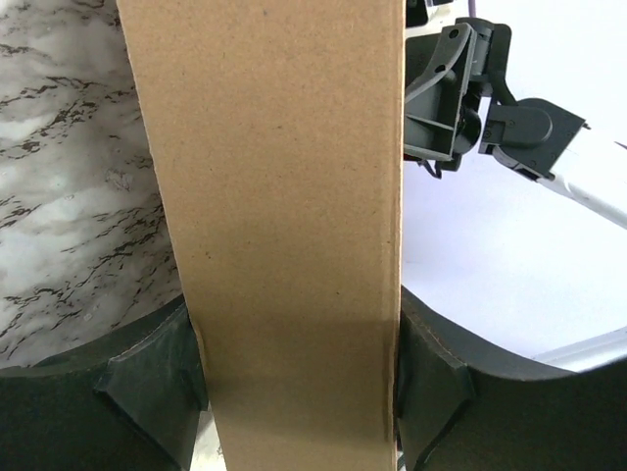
Seen from the camera, pixel x=398, y=66 lies at a depth of 8.2 cm.
The camera sees pixel x=507, y=286 at a depth of 65.4 cm.
A straight line from pixel x=398, y=66 to pixel x=332, y=219 would be 3.8 cm long.
The range offset of pixel x=514, y=297 beyond pixel x=332, y=219 is 56.2 cm.
Along the camera's viewing axis, pixel x=264, y=238 is 10.1 cm out.
Taking depth into account, pixel x=264, y=238 and pixel x=514, y=297 are 66.8 cm apart.
Measured from the camera, pixel x=457, y=299 is 69.7 cm away.
The distance from the camera to pixel x=205, y=134 is 9.2 cm.
